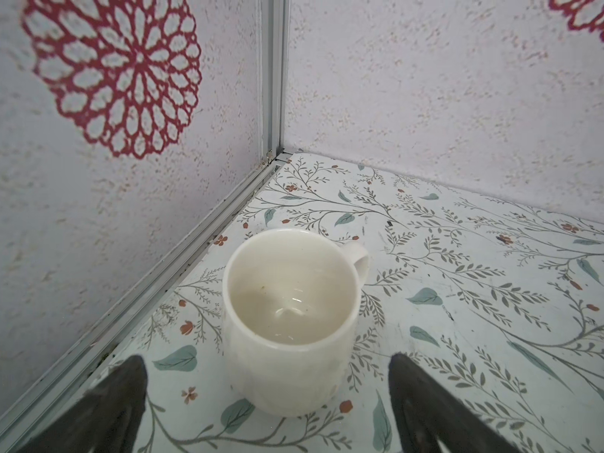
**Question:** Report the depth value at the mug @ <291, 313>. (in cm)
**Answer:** about 21.8cm

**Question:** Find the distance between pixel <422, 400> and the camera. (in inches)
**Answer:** about 3.5in

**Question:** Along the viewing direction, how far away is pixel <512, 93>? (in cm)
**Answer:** about 34.2cm

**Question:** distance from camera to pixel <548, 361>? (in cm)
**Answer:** about 22.0cm

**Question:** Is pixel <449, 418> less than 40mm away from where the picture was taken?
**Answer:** no

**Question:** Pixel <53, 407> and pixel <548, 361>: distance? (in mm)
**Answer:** about 379mm

